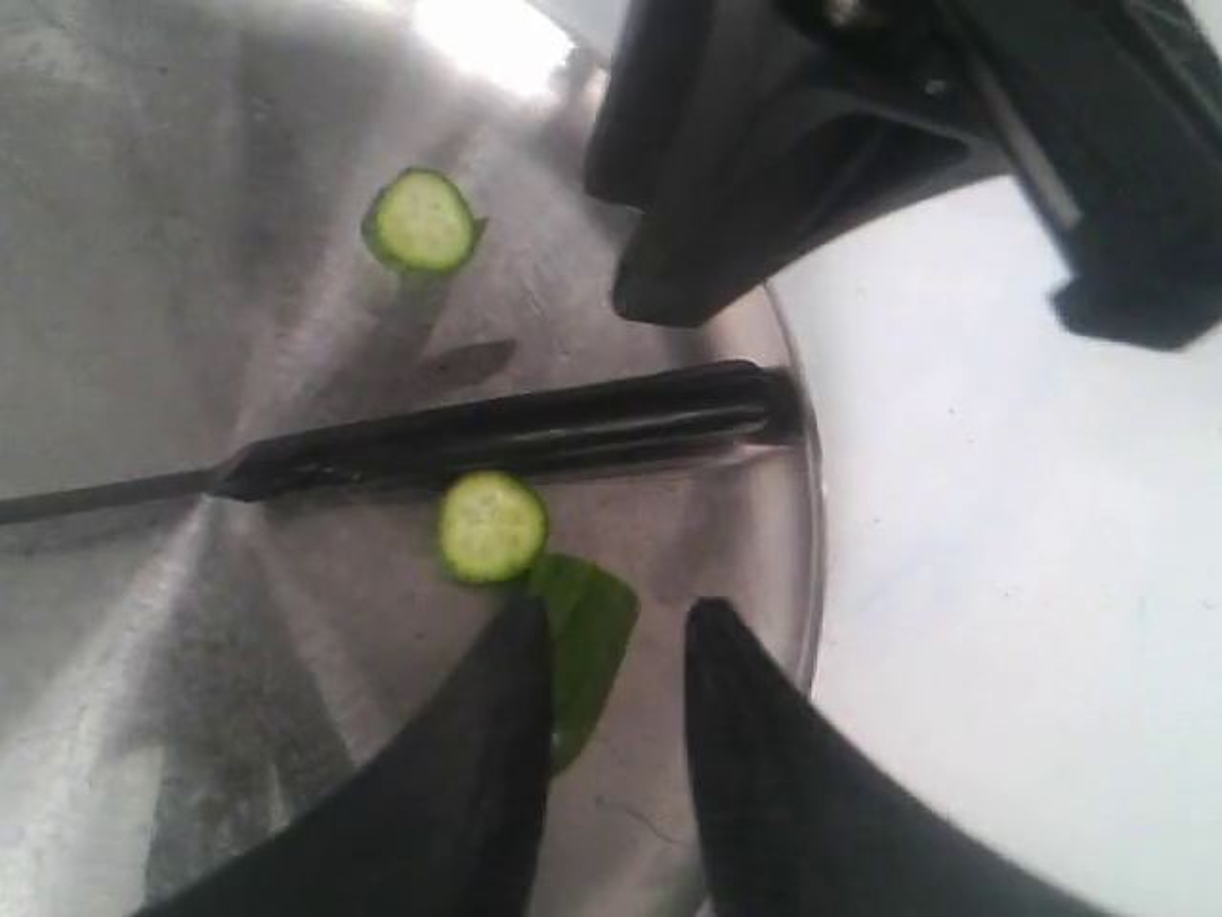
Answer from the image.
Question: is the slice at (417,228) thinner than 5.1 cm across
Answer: Yep

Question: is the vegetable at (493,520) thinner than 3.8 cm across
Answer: Yep

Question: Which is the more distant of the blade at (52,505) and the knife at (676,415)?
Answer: The knife

